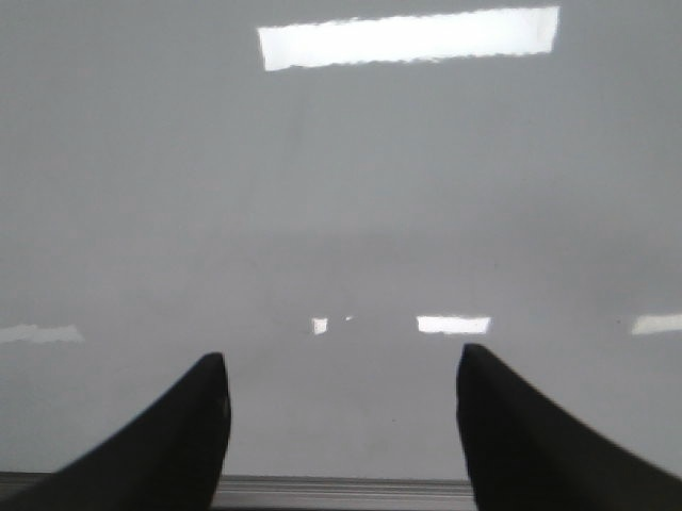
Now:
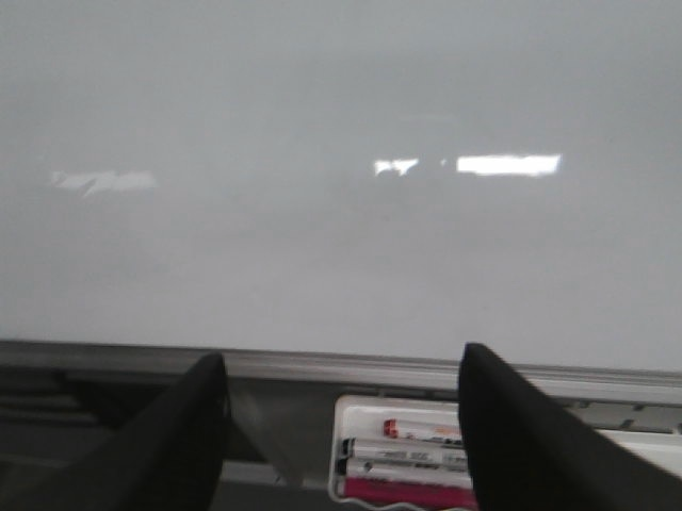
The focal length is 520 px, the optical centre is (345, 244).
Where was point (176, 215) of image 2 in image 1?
[101, 327]
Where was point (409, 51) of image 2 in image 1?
[324, 190]
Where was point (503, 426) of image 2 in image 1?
on the gripper
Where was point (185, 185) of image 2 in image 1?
[115, 298]
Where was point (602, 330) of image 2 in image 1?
hidden
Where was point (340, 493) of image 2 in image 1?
out of view
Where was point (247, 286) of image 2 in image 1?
hidden
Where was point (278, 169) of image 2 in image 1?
[206, 284]
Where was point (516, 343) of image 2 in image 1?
[423, 455]
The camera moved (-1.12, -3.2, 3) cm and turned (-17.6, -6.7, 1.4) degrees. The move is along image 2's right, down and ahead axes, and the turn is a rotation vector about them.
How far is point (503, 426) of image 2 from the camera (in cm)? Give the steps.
Match in image 1: it moves with the camera, so can't triangulate
Depth by eye ≈ 9.0 cm
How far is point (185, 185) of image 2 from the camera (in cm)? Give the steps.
Match in image 1: (115, 298)
Lens distortion: small
With the camera's turn undone = (115, 298) rotated by (17.6, 6.7, -1.4) degrees = (182, 142)
Parallax in y = 142 - 185 = -43 px
Pixels from centre = 142 - 244 = -102 px
Depth = (focal length * move down - pixels from centre * move ahead) / parallax = (520 * (-3.2) - (-102) * 3) / (-43) = (-1664 - (-306)) / (-43) = -1358 / (-43) = 31.6 cm
